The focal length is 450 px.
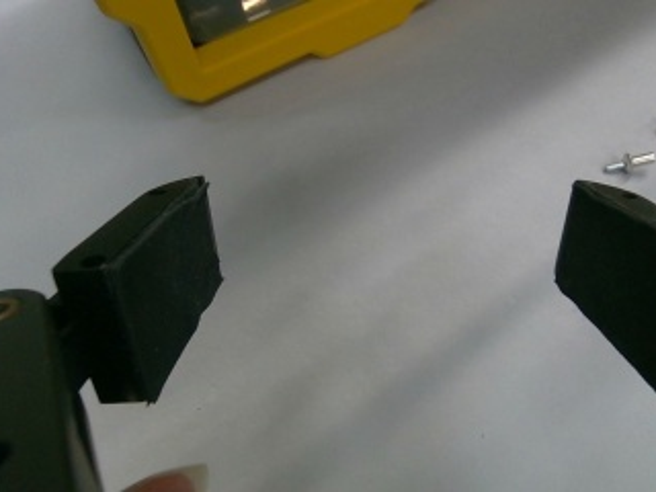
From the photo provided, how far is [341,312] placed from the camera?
0.166 m

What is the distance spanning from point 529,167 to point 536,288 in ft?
0.191

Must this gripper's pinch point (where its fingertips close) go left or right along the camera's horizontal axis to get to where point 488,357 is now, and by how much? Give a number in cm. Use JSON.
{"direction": "right", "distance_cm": 4.4}

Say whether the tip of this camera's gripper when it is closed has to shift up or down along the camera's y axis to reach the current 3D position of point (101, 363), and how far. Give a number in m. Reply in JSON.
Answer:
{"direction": "down", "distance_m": 0.024}

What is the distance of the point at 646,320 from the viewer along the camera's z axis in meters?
0.075

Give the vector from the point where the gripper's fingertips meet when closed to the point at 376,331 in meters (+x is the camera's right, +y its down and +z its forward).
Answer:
(0.004, 0.036, 0.054)

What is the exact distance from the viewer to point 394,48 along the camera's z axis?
0.761 ft

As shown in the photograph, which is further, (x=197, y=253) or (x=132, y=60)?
(x=132, y=60)

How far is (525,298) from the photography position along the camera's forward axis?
0.162 meters

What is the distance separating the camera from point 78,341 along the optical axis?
0.073 meters

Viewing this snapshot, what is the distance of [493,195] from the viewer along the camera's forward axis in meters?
0.185

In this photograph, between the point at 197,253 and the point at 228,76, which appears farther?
the point at 228,76

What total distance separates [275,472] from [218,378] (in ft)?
0.121

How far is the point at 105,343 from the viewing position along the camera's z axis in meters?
0.074

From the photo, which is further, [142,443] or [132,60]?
[132,60]

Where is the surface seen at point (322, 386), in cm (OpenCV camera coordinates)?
(-0.1, 4.8, 15.3)

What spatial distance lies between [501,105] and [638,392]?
5.37 inches

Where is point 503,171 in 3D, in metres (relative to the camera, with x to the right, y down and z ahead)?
(0.077, -0.033, 0.190)

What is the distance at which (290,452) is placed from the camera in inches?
5.68

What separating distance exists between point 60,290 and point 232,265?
0.107 m

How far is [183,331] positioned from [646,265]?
87 millimetres

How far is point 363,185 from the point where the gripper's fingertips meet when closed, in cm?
8.7

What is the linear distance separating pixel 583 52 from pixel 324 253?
176 millimetres

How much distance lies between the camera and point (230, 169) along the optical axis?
0.201 meters

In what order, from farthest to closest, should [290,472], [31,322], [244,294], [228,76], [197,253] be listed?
[228,76], [244,294], [290,472], [197,253], [31,322]

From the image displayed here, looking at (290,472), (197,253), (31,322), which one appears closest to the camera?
(31,322)

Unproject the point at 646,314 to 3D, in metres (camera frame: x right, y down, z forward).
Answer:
(0.057, 0.012, 0.075)
